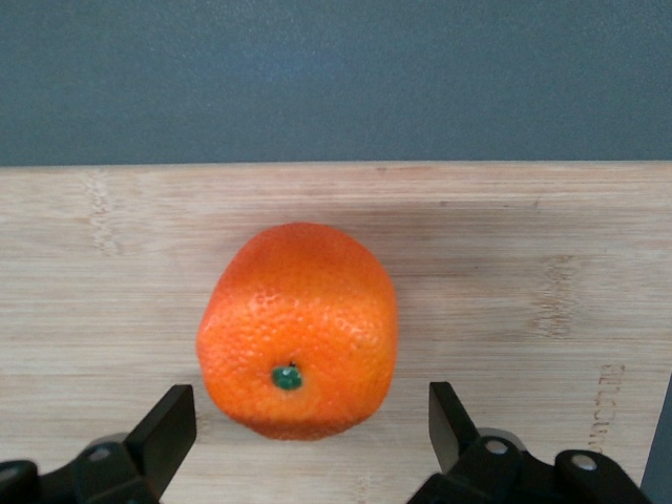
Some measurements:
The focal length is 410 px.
Could you figure out which of point 195,228 and the orange near 300,331 is farther away?
(a) point 195,228
(b) the orange near 300,331
Answer: a
Depth reading at point 108,323?
(a) 31 centimeters
(b) 18 centimeters
Answer: b
The orange near 300,331 is how far from point 310,155?
(a) 8 centimeters
(b) 4 centimeters
Answer: a
If you measured straight from point 347,454 to point 17,198 with a ruler, what would you get?
(a) 30 centimeters
(b) 18 centimeters
Answer: b
What is the depth value of point 158,213?
(a) 16 centimeters
(b) 9 centimeters
Answer: a
Determine whether point 17,198 or point 347,454 is closer to the camera.
(a) point 347,454
(b) point 17,198
Answer: b
